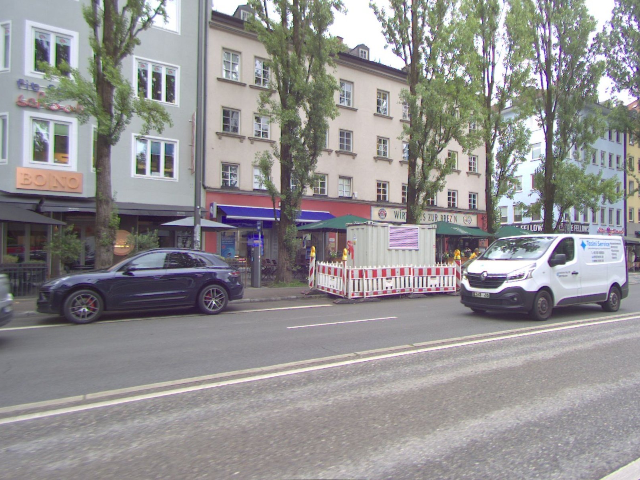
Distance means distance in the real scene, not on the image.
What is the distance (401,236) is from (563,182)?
60.8 feet

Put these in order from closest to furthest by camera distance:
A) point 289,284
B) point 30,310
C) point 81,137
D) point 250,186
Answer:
point 30,310 → point 289,284 → point 81,137 → point 250,186

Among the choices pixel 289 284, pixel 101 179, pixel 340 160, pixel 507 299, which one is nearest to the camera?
pixel 507 299

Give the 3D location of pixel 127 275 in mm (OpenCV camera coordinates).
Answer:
(-4399, 784, 9097)

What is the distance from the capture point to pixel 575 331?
6.44 m

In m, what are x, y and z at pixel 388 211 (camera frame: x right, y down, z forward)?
(4.82, -1.94, 27.78)

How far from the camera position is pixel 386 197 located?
27813 millimetres

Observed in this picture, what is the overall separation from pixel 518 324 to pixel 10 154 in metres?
19.9

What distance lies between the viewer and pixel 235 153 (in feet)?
73.6

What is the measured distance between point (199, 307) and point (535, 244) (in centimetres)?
923

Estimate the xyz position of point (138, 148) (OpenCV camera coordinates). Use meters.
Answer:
(-9.19, -4.48, 20.15)

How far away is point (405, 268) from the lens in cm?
1369

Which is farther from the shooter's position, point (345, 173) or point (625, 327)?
point (345, 173)

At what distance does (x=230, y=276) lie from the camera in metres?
10.3

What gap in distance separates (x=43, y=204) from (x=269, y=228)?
10932 mm

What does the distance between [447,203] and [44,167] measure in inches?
1016

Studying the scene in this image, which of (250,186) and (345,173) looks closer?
(250,186)

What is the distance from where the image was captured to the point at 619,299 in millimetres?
10447

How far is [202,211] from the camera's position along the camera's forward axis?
20.1 m

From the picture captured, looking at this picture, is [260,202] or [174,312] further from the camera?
[260,202]

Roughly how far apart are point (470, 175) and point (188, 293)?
27874 millimetres

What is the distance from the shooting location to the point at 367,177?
26.9 m

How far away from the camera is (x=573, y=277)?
9.28 metres
